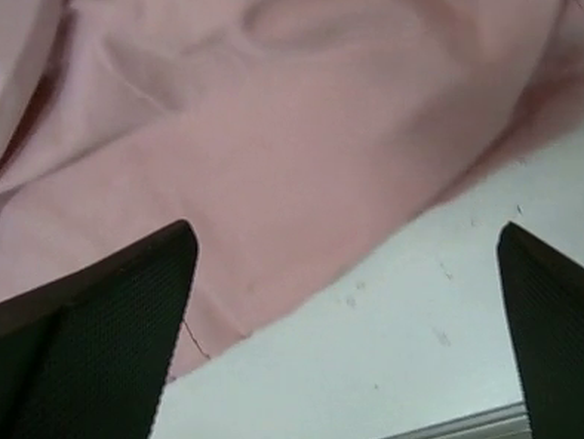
> Looking at this photo, what's the depth of the pink cloth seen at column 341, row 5?
18.6cm
> how much do we shift the wrist sideways to center the fingers on the pink cloth
left: 0.3cm
